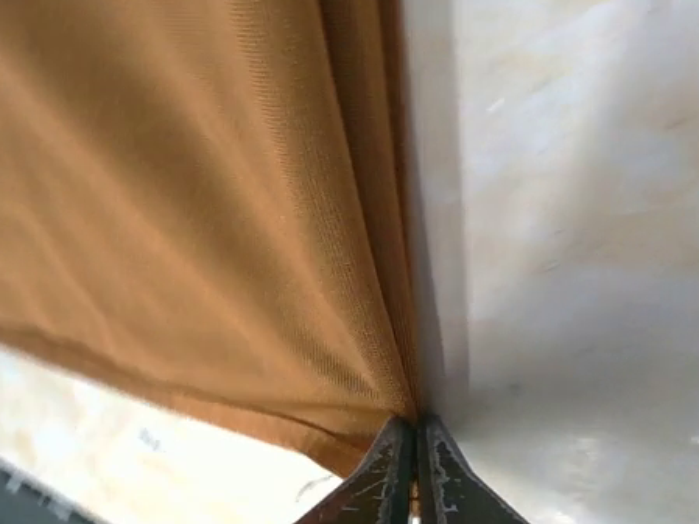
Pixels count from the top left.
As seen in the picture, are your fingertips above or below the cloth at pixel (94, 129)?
Below.
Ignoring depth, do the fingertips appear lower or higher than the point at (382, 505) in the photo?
Higher.
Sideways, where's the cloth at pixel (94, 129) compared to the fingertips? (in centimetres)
left by 7.2
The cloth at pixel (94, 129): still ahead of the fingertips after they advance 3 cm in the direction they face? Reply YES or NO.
YES.
